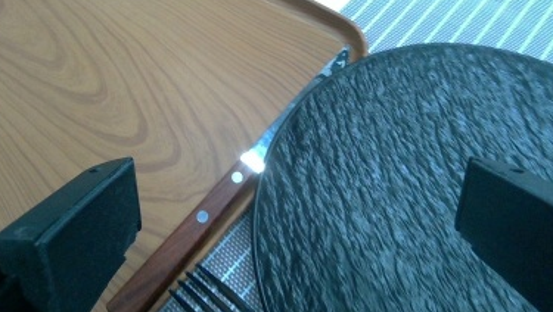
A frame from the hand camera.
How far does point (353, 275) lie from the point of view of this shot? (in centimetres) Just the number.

14.6

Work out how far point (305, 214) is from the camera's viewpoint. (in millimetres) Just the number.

156

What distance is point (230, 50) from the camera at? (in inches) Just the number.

8.5

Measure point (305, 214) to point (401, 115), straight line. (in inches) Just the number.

3.0

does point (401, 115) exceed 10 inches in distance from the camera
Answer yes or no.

No.

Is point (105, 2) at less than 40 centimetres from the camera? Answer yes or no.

Yes.

